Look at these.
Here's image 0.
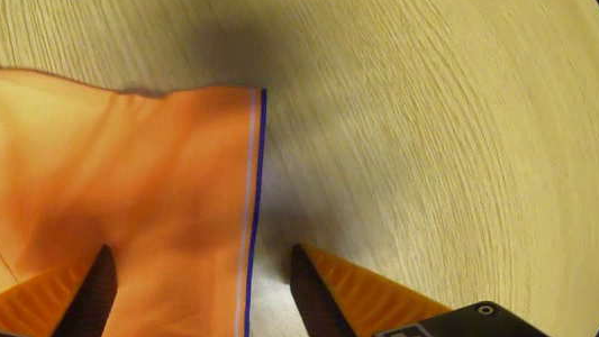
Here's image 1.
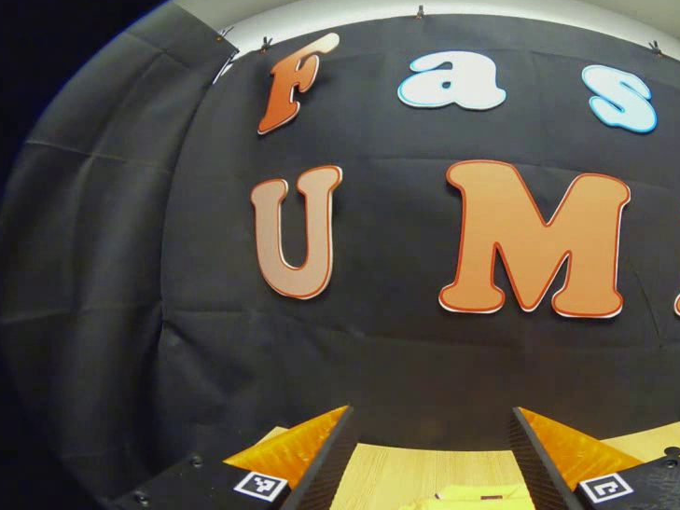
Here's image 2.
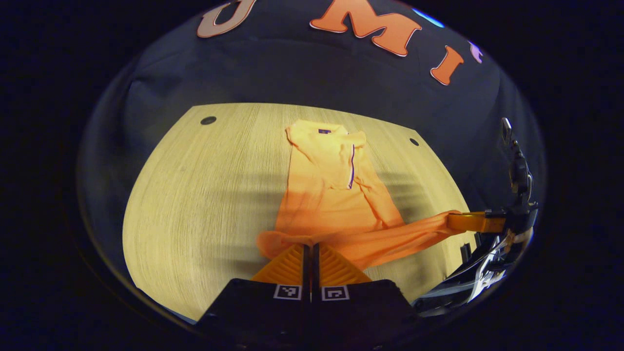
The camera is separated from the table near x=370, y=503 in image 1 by 14.0 in.
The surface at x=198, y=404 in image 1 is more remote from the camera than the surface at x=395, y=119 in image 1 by 4.9 in.
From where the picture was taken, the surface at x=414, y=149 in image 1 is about 21.9 in away.
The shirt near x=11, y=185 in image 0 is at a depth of 5.2 in.
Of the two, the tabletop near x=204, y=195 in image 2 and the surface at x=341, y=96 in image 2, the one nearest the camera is the tabletop near x=204, y=195 in image 2.
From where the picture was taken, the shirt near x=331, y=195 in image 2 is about 12.8 in away.
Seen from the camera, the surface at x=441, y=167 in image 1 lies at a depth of 20.8 in.
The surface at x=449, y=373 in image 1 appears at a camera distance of 20.3 in.
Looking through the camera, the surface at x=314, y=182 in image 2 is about 13.1 in away.
